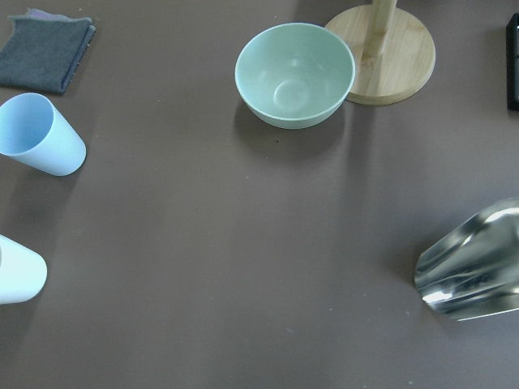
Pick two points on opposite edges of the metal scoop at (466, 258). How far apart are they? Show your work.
True size ≈ 9.5 cm
Endpoints: (466, 220), (466, 319)
Size in pixels = 319 - 220 = 99 px
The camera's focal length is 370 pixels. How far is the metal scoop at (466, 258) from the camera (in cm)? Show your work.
Depth = focal length · true size / size in pixels = 370 · 9.5 / 99 = 35.5 cm
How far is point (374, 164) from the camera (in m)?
0.43
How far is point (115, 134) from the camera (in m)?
0.48
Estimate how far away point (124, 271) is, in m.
0.42
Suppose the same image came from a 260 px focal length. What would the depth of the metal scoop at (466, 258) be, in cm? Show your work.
Depth = focal length · true size / size in pixels = 260 · 9.5 / 99 = 24.9 cm
